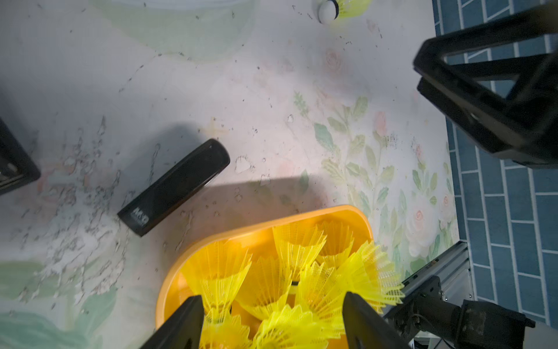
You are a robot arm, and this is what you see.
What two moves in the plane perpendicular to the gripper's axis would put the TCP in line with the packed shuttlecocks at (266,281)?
Left 0.008 m, down 0.109 m.
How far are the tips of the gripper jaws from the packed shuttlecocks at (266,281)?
Around 0.145 m.
